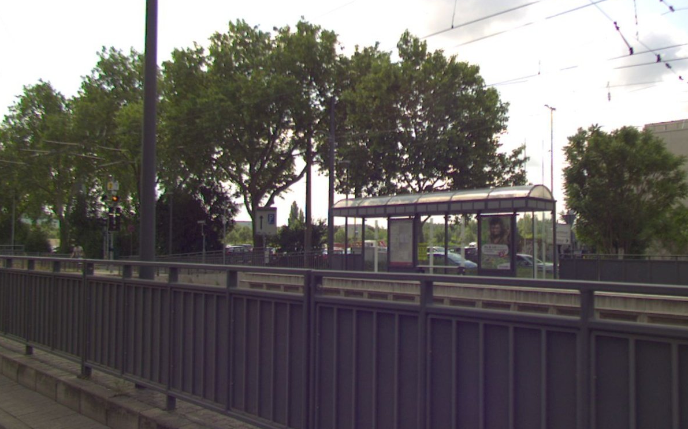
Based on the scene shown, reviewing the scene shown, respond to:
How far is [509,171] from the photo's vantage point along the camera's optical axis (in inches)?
1167

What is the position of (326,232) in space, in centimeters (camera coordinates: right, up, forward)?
(-120, -125, 4060)

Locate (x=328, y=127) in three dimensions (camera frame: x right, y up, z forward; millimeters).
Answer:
(-978, 5873, 40152)

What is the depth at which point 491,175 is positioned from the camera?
30.4m

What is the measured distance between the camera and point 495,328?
12802 millimetres

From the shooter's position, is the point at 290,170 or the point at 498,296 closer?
the point at 498,296

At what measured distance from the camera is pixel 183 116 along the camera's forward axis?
1470 inches

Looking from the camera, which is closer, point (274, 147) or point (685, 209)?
point (274, 147)

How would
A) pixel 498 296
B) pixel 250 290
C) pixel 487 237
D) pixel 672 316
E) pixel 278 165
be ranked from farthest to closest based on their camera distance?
pixel 278 165, pixel 250 290, pixel 487 237, pixel 498 296, pixel 672 316

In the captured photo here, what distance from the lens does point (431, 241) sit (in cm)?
2086

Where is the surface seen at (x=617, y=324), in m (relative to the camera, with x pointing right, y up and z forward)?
(5.87, -2.28, 11.94)

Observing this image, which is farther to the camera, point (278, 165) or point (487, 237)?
point (278, 165)

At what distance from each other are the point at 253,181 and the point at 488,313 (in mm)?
31462

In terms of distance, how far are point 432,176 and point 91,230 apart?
44.7 meters

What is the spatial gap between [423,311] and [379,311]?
3.99ft

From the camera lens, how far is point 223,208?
4853 centimetres

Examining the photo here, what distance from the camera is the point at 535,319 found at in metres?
13.3

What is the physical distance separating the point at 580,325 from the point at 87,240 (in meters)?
58.6

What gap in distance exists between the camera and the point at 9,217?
82.3 meters

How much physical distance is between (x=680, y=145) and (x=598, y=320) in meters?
56.8

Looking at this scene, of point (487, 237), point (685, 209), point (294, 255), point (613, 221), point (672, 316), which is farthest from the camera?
point (685, 209)

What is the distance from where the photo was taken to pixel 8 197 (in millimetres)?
82377

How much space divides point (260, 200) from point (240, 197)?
296 centimetres
